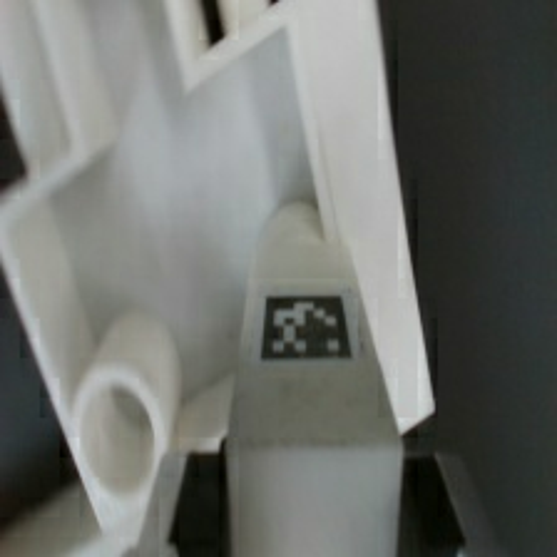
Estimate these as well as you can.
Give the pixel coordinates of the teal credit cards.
not in this picture
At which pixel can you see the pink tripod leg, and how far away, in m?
not in frame
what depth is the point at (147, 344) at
0.144 m
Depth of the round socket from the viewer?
0.162 m
